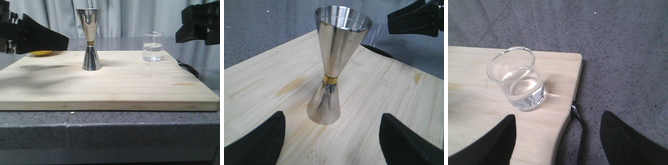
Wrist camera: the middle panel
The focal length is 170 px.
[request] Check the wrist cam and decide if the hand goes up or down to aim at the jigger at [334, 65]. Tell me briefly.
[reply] Nudge it up.
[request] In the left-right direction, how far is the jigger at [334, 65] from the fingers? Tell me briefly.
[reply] My estimate is 0.1 centimeters right.
